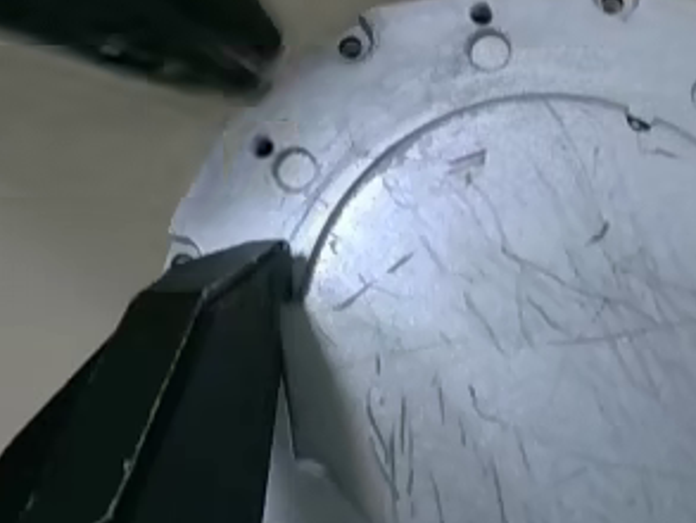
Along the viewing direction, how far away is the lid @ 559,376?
approx. 9.6 centimeters

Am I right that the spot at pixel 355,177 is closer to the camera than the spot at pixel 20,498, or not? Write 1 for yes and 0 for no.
0

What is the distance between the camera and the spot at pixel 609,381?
approx. 9.5 centimeters

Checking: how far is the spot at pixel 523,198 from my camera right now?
approx. 10.0 centimeters

